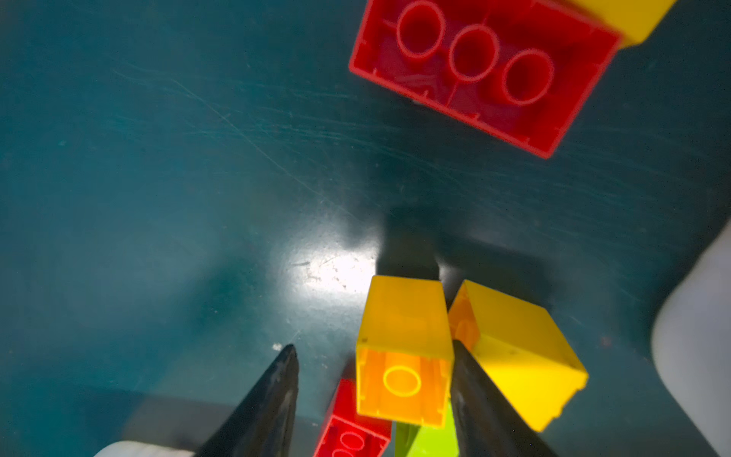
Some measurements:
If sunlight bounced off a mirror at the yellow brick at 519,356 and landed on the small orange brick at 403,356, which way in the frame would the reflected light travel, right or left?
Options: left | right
left
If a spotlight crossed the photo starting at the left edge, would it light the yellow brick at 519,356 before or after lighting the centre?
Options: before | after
after
